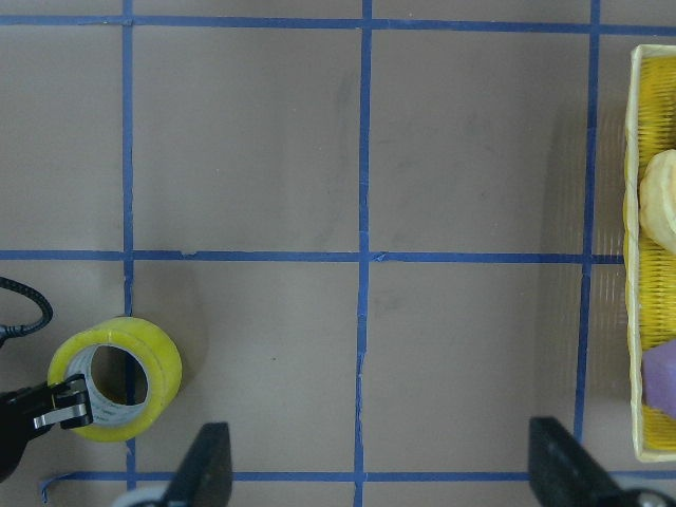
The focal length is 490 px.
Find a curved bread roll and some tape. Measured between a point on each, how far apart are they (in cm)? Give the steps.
Curved bread roll: pixel (658, 185), depth ≈ 46.5 cm
Tape: pixel (118, 423), depth ≈ 47.4 cm
Offset in the image plane ≈ 56.6 cm
Depth offset = 47.4 - 46.5 = 0.9 cm
Distance = sqrt(offset in the image plane^2 + depth offset^2) = sqrt(56.6^2 + 0.9^2) = 56.6 cm
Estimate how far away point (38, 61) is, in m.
0.490
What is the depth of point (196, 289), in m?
0.511
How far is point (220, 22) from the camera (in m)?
0.492
